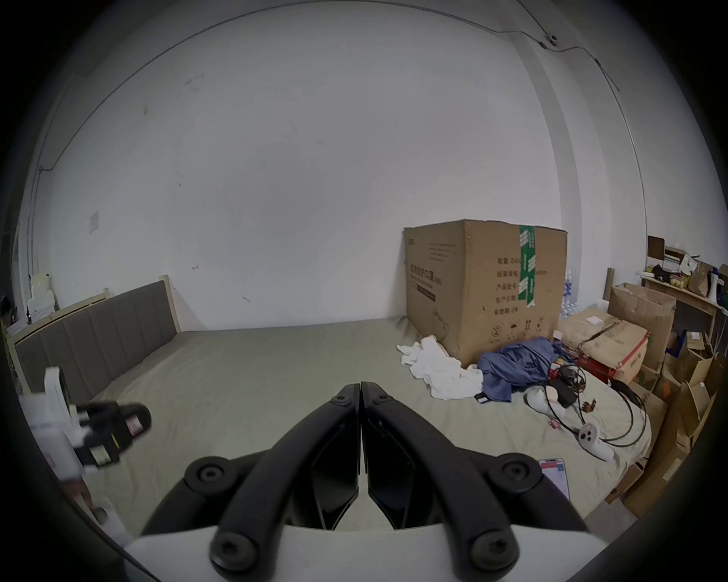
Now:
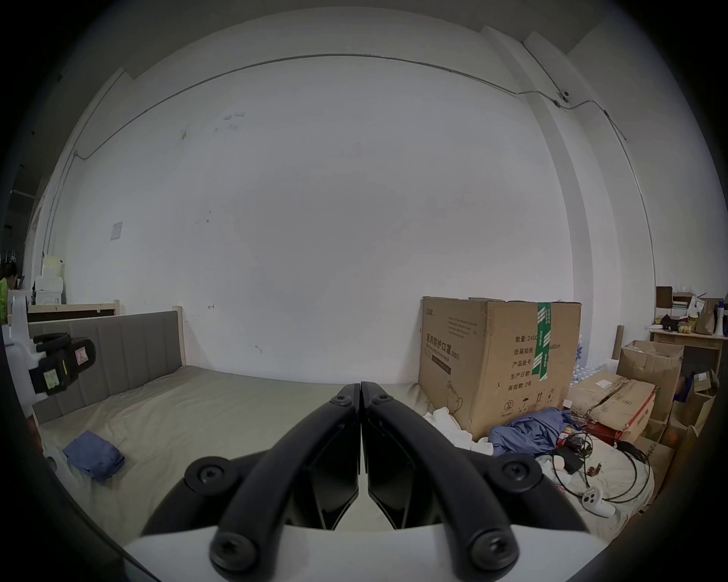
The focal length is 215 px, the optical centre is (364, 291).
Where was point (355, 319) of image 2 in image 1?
[337, 255]
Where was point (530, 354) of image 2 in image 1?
[514, 277]
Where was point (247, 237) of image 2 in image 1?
[221, 191]
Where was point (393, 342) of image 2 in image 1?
[377, 276]
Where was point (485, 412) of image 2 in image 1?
[472, 337]
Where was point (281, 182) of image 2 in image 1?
[249, 132]
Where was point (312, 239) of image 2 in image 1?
[286, 182]
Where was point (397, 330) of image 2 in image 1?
[381, 263]
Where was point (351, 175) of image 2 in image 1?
[320, 114]
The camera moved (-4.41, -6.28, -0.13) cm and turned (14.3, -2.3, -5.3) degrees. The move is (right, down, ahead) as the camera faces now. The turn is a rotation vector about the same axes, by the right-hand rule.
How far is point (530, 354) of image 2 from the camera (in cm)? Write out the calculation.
In image 1: (514, 277)
Lens distortion: too large to triangulate
Depth ~ 56.0 cm
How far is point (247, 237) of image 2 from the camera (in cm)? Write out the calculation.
In image 1: (221, 191)
Lens distortion: too large to triangulate
Depth ~ 112.2 cm
